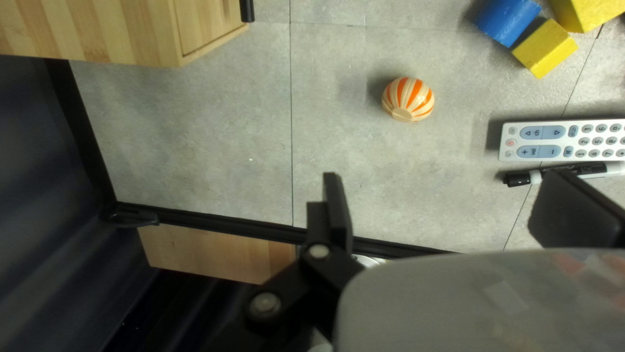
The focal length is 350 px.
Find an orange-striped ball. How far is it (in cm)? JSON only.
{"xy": [409, 95], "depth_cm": 36.1}
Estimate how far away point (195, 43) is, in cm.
28.0
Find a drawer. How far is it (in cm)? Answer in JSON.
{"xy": [209, 17], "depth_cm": 30.0}
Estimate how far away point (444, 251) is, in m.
0.517
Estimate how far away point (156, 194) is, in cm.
57.4
